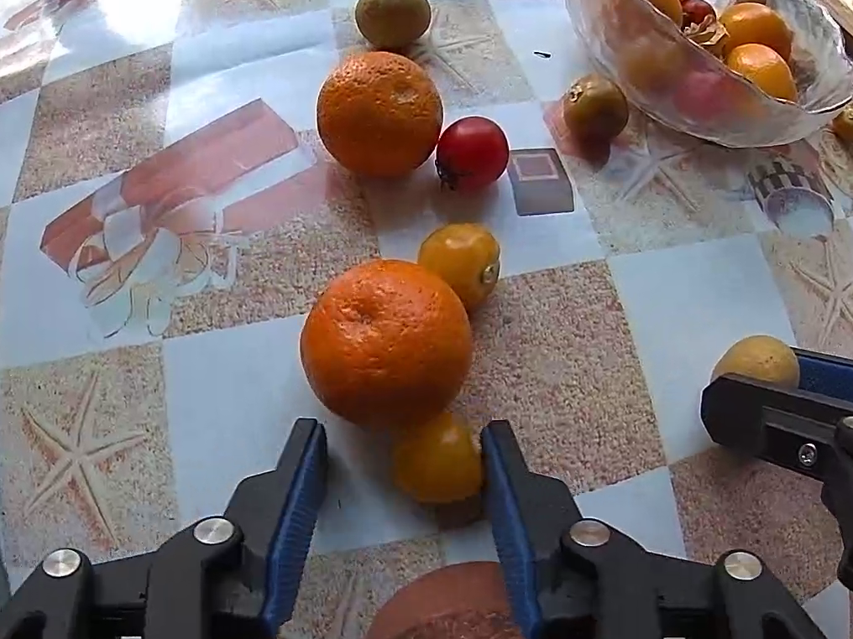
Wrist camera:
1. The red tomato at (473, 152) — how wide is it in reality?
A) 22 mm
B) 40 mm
A
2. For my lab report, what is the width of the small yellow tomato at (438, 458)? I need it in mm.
21 mm
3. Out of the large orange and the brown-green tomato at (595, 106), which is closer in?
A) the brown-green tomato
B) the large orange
B
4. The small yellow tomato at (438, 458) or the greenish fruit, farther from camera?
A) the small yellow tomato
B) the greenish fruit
B
